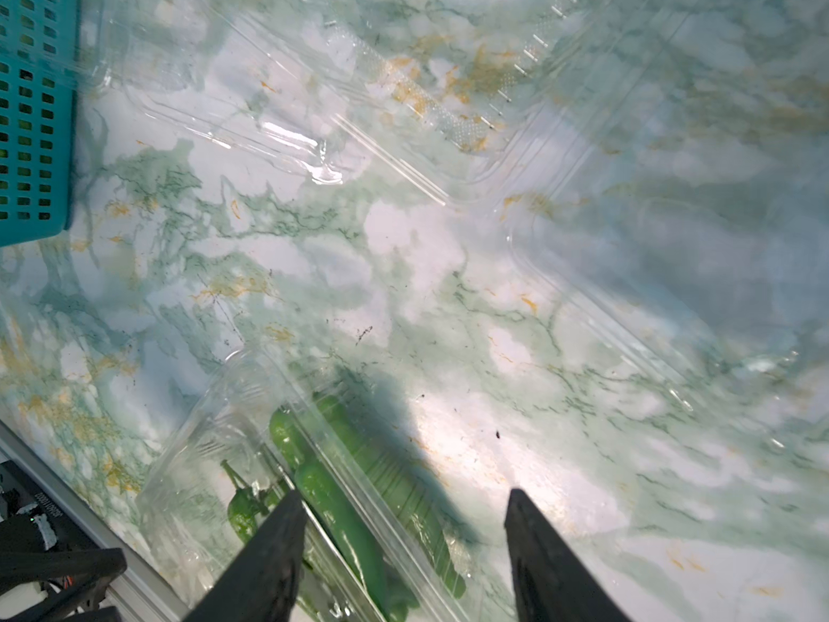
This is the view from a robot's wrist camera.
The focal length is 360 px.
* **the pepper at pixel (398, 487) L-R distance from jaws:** 0.1 inches to the right
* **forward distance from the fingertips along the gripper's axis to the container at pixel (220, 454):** 4.7 inches
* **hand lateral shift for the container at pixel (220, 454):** 4.8 inches to the left
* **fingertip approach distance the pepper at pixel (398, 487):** 2.7 inches
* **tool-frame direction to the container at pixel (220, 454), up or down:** down
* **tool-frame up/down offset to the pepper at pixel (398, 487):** 3.1 inches down
